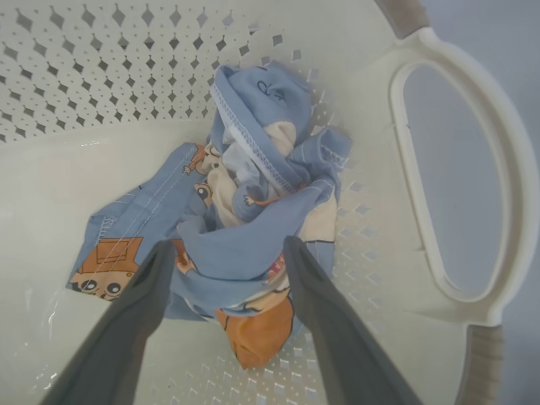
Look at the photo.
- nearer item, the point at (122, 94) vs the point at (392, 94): point at (392, 94)
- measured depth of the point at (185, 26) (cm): 11.3
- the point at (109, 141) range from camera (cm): 17.4
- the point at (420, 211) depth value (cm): 11.8
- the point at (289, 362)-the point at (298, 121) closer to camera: point at (298, 121)
